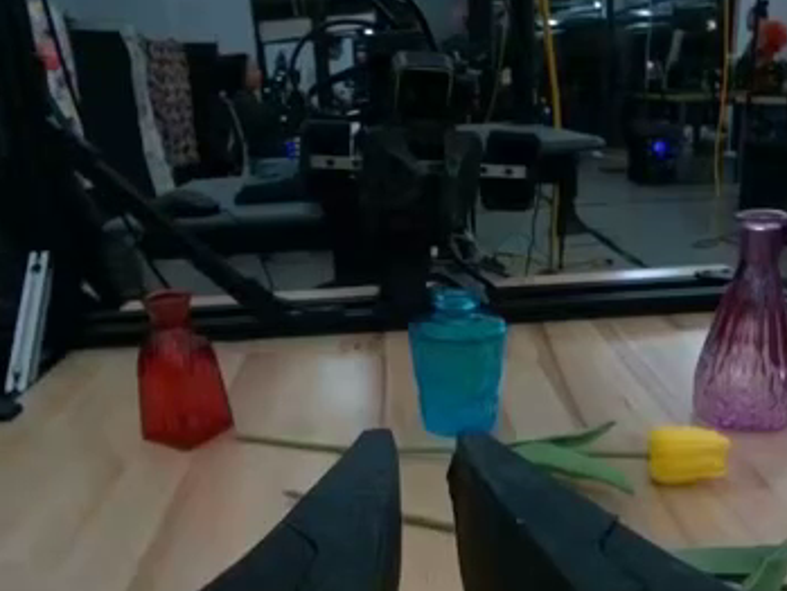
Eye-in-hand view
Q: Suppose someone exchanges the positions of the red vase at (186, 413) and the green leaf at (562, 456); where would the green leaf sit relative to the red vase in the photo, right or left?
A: left
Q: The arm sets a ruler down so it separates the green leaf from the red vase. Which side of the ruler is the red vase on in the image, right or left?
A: left
